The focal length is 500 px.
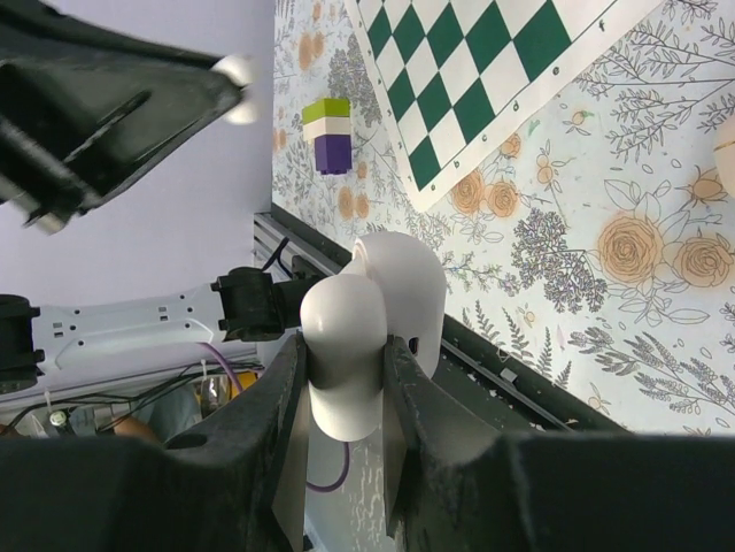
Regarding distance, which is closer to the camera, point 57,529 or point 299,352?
point 57,529

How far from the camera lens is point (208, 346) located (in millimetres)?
939

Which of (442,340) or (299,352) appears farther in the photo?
(442,340)

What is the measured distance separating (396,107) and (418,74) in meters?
0.044

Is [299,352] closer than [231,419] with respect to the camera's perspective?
No

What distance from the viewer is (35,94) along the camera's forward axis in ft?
0.637

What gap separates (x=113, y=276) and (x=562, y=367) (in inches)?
29.29

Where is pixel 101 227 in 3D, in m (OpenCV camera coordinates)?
(-0.433, -0.079, 0.788)

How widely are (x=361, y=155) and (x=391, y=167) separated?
6.4 cm

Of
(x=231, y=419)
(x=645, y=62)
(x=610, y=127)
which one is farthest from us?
(x=610, y=127)

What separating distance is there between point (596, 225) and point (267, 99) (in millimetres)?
664

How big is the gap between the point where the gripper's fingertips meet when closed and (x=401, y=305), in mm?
20

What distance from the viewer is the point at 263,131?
34.04 inches

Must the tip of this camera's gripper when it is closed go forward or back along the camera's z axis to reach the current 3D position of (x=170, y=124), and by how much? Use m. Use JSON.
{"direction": "forward", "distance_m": 0.058}

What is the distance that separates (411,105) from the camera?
1.518 feet

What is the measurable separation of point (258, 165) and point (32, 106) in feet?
2.314

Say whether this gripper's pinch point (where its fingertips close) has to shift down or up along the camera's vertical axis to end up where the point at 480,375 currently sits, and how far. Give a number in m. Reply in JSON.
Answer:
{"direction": "down", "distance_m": 0.065}

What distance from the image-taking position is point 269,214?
899 millimetres

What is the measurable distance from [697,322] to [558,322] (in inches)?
3.58

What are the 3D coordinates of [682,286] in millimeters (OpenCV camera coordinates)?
(172, 6, 275)

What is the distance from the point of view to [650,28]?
274 mm

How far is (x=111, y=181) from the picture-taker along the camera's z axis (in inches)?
8.48

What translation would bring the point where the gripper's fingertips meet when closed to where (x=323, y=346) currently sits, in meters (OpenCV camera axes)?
(-0.005, -0.001, -0.018)

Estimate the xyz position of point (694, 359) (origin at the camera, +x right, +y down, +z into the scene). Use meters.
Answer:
(0.177, 0.045, 0.274)

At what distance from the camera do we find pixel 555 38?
0.324 meters

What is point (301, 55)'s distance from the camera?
2.180 feet

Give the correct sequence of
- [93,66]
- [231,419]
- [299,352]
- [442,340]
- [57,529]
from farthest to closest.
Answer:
[442,340], [93,66], [299,352], [231,419], [57,529]
